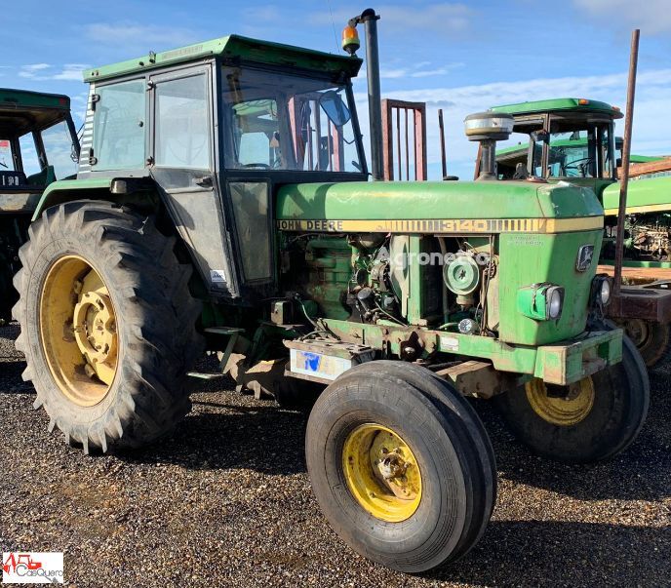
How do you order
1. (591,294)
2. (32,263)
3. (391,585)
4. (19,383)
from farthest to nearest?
(19,383)
(32,263)
(591,294)
(391,585)

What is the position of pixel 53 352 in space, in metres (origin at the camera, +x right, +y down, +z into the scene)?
(-1.96, 0.41, 4.73)

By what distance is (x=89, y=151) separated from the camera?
488 centimetres

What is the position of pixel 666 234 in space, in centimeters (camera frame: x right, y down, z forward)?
(352, -63, 724)

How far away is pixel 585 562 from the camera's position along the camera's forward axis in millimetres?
3084

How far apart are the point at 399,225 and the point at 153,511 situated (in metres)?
2.04

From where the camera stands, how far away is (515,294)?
11.4ft

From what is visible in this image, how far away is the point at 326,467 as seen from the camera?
10.9 ft

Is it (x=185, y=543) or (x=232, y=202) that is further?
(x=232, y=202)

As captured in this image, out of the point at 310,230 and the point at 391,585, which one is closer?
the point at 391,585

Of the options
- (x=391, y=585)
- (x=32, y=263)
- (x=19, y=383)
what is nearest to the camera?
(x=391, y=585)

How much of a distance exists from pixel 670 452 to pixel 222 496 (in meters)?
2.83

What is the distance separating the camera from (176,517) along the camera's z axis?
352 cm

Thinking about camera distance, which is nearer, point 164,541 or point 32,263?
point 164,541

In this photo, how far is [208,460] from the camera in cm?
424

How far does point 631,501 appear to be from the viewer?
146 inches

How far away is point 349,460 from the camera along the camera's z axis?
3350mm

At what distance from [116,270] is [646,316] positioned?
340 cm

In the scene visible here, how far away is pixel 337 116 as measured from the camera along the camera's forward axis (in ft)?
15.8

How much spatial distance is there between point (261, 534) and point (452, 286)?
163 cm

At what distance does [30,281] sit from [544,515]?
3589 millimetres

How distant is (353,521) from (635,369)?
2.02 m

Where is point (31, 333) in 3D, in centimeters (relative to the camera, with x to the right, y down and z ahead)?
(-211, 28, 472)
